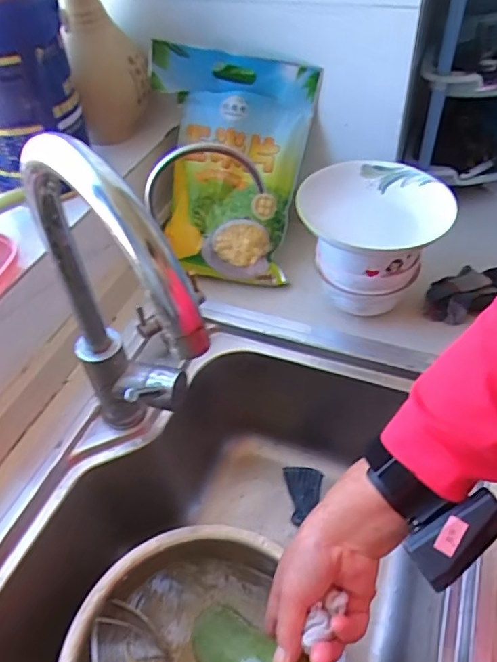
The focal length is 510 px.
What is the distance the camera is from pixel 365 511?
359mm

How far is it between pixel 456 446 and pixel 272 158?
46.6 cm

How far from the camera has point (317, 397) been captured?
0.648 m

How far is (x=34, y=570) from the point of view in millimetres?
587

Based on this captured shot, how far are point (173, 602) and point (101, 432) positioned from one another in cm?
20.7

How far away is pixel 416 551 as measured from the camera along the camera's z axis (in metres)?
0.333

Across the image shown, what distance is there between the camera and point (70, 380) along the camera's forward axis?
61.4cm

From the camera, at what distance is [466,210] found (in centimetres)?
73.4

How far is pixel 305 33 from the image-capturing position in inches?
24.06

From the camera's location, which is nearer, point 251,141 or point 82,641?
point 82,641

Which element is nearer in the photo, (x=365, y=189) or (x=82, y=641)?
(x=82, y=641)

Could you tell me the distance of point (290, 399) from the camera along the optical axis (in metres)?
0.668

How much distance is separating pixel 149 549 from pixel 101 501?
0.089 m

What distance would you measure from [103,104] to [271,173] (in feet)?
0.801

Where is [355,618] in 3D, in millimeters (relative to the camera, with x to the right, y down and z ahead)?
(80, 214, 380)

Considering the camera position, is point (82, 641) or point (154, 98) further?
point (154, 98)

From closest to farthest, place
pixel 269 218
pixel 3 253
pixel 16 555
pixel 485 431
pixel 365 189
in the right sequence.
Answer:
pixel 485 431, pixel 16 555, pixel 3 253, pixel 365 189, pixel 269 218

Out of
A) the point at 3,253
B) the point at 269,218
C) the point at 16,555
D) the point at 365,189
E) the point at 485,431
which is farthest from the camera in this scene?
the point at 269,218

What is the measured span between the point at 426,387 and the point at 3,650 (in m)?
0.541

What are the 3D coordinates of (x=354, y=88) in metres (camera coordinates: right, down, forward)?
(0.141, -0.324, 0.679)

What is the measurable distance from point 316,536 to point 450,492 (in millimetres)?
99

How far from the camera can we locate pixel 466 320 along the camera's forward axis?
62.2 centimetres

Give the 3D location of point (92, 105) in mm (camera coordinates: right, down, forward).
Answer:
(-208, -302, 680)
